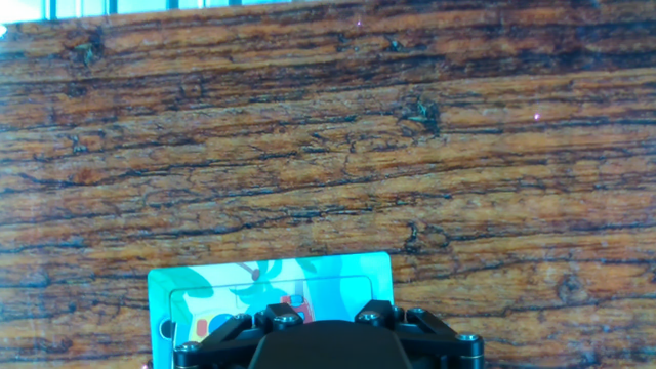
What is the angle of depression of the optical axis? 86 deg
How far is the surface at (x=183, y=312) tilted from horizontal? 3 deg
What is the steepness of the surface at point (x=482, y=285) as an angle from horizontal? 0 deg
